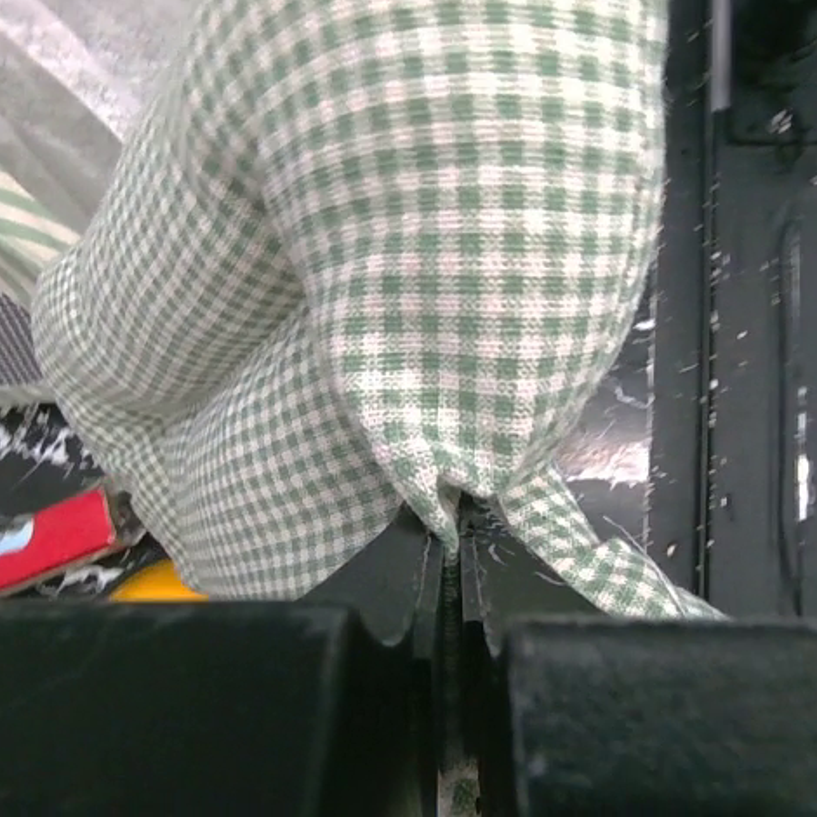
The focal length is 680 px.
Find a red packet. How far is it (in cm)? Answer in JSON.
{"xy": [82, 529], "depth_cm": 47.8}
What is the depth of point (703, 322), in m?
0.502
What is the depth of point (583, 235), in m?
0.100
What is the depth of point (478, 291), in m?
0.099
